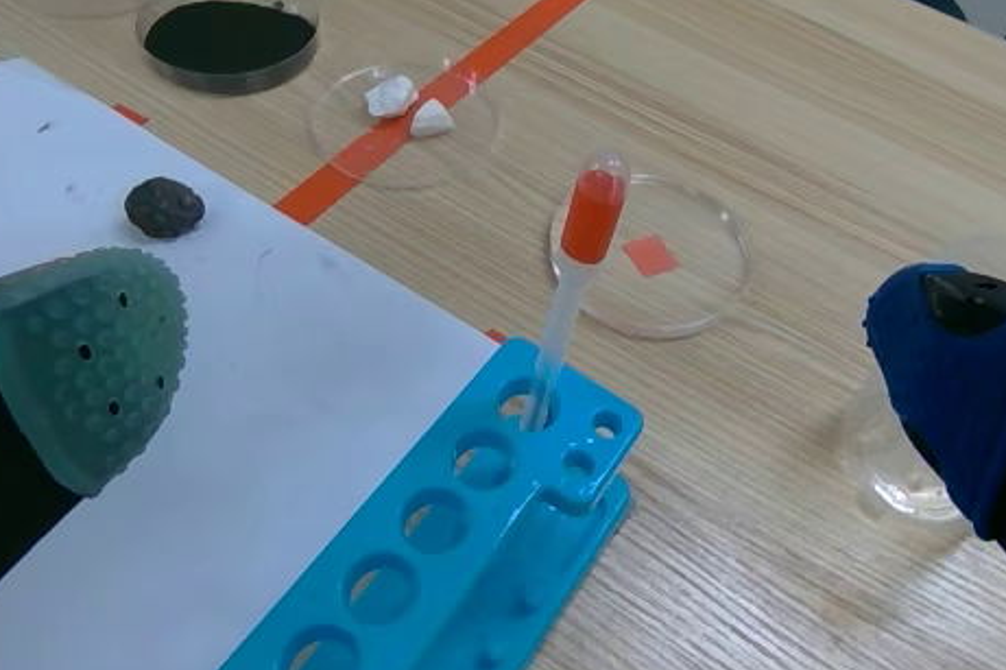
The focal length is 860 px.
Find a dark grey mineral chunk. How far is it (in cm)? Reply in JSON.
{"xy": [166, 208], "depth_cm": 35.5}
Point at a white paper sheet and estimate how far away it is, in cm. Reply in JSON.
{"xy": [321, 367], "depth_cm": 33.5}
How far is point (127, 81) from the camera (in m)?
0.42
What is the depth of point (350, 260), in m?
0.37
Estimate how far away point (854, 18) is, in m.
0.55
